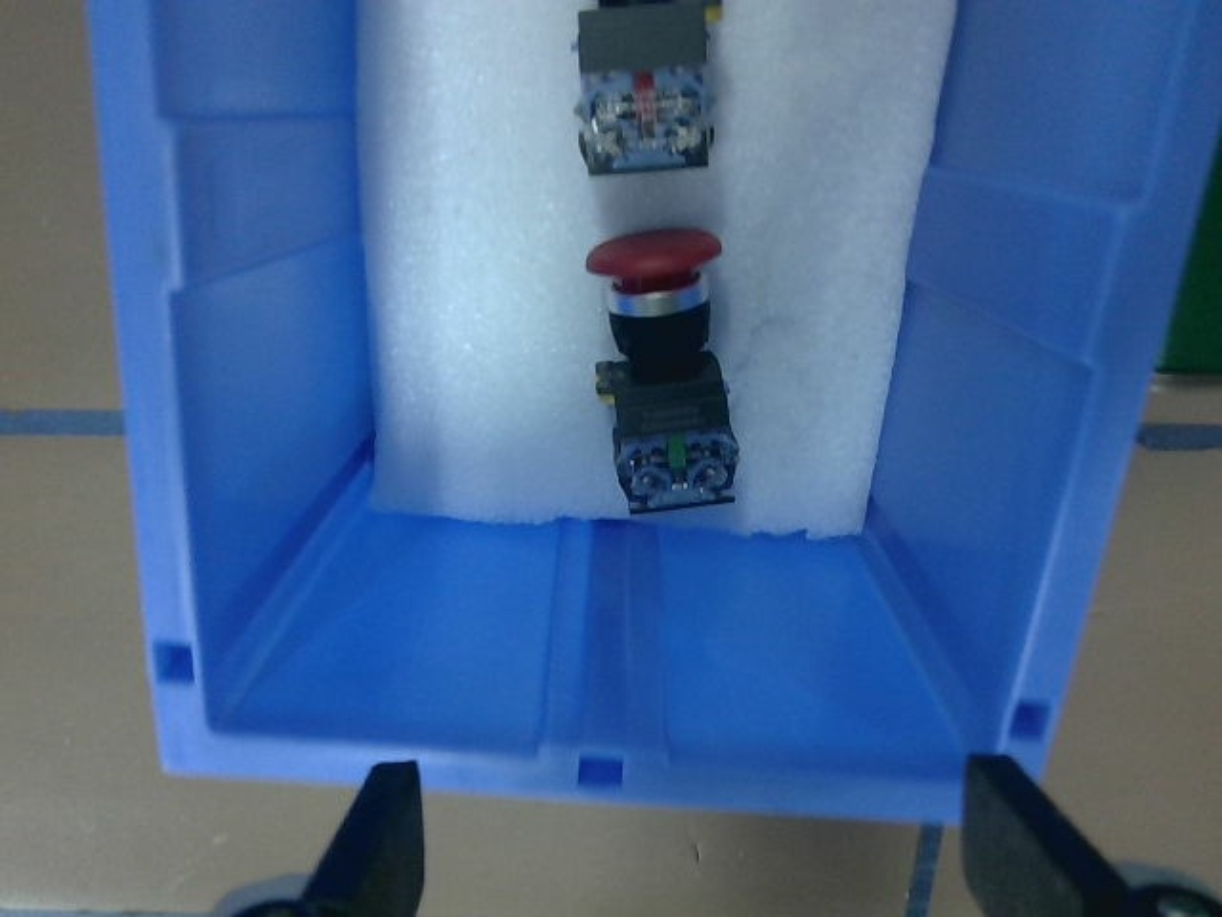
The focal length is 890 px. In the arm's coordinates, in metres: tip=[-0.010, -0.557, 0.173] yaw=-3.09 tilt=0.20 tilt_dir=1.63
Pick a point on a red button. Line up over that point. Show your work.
Red button: at (646, 262)
Where the gripper would land: (650, 470)
Gap right in the picture ≈ -0.002 m
Gap up in the picture ≈ 0.081 m
Picture right, in the arm's axes = (cos(yaw), sin(yaw)) = (cos(-3.09), sin(-3.09)) = (-0.999, -0.052)
Picture up, in the arm's axes = (-sin(yaw), cos(yaw)) = (0.052, -0.999)
Move = gap right × picture right + gap up × picture up = -0.002 × (-0.999, -0.052) + 0.081 × (0.052, -0.999) = (0.006, -0.081) m
New position = tip + move = (-0.010, -0.557) + (0.006, -0.081) = (-0.004, -0.638) m
Length of the move = √(0.006² + (-0.081)²) = 0.081 m
Lined up already (within 0.02 m)? 0.081 ≥ 0.02, so no
